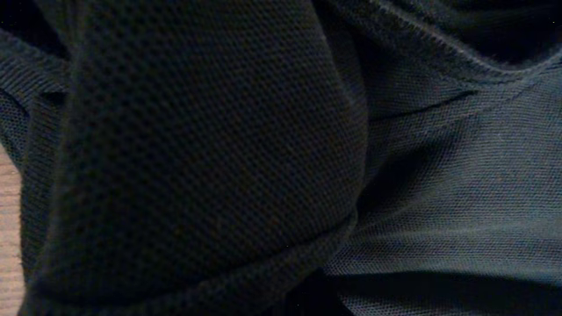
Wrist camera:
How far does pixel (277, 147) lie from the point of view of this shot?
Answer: 6.2 cm, roughly.
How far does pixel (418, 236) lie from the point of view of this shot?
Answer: 10.2 cm, roughly.
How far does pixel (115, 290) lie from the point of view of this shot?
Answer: 4.7 cm, roughly.
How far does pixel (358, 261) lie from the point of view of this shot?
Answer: 10.3 cm, roughly.
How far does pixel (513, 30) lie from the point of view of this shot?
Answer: 9.2 cm, roughly.
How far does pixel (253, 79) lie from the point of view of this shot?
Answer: 5.9 cm, roughly.
